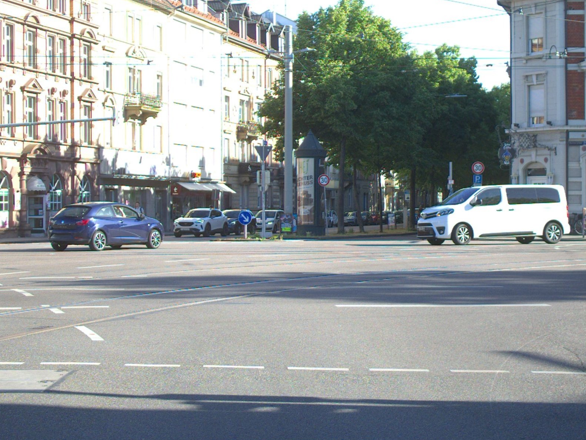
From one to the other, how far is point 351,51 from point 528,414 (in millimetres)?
60118

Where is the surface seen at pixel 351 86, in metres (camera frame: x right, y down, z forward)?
(3.03, -6.91, 66.12)

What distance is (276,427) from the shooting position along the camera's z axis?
8.31 metres

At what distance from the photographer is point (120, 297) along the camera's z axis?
711 inches

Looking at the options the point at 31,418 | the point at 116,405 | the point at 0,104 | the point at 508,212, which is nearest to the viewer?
the point at 31,418

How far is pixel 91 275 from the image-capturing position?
925 inches

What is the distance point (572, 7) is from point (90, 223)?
3021 centimetres

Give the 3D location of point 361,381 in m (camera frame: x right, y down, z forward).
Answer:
(0.56, 1.31, 10.38)

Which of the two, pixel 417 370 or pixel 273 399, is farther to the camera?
pixel 417 370

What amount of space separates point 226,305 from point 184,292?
2128mm

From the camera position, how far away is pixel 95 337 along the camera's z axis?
42.8 ft

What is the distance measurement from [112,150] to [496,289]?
58.7 m

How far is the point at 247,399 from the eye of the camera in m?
9.32

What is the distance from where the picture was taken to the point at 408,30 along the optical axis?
69432 mm

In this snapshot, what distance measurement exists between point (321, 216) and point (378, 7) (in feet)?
44.2

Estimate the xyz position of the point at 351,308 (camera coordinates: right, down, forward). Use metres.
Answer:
(0.77, 1.16, 16.64)

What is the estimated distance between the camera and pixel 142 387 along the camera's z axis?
9697mm

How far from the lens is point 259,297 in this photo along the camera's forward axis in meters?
18.4

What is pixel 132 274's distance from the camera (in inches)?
932

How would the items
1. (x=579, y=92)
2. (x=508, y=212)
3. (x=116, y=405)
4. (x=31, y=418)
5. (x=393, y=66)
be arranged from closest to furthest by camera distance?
(x=31, y=418) < (x=116, y=405) < (x=508, y=212) < (x=579, y=92) < (x=393, y=66)

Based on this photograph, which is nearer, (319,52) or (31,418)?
(31,418)

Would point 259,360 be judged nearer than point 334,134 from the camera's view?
Yes

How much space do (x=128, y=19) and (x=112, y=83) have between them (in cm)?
482
